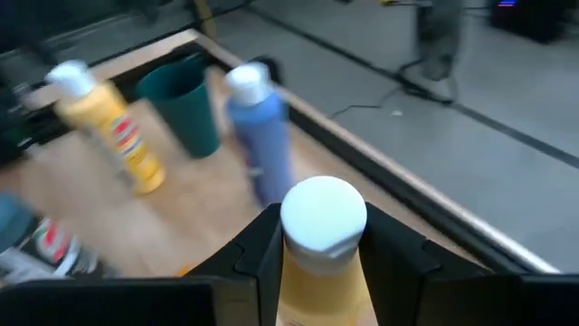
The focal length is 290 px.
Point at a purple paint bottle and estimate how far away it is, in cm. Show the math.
Pixel: (256, 105)
Opposite edges: (238, 141), (285, 125)
Apparent span = √((285 − 238)² + (141 − 125)²) = 50 px
True span ≈ 4.4 cm
Distance = focal length × true span ÷ apparent span = 290 × 4.4 ÷ 50 = 25.5 cm
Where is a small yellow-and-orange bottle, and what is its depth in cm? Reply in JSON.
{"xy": [91, 109], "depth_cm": 27.4}
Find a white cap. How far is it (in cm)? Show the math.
Pixel: (324, 216)
Opposite edges: (303, 268), (336, 179)
Apparent span = √((336 − 303)² + (268 − 179)²) = 95 px
True span ≈ 3.1 cm
Distance = focal length × true span ÷ apparent span = 290 × 3.1 ÷ 95 = 9.5 cm
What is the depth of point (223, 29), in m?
2.634
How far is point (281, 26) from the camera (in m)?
2.557
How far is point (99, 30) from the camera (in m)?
2.805
